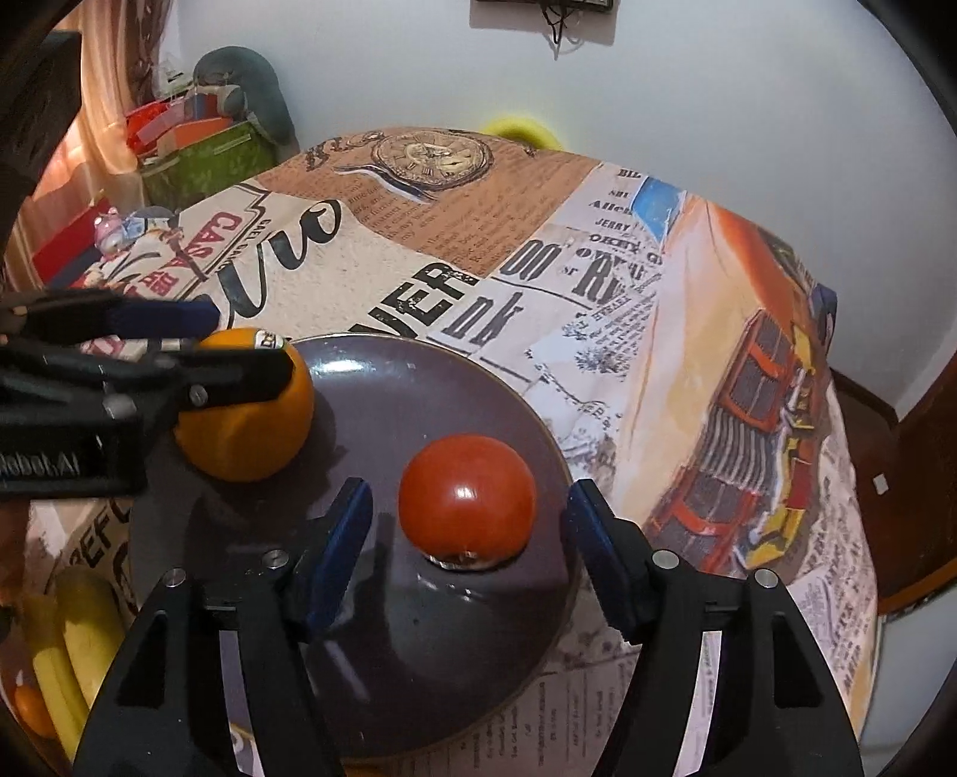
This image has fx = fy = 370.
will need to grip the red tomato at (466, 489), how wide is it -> Best guess: 44 mm.
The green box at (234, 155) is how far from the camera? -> About 949 mm.
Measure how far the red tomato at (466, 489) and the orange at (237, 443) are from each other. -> It's about 86 mm.
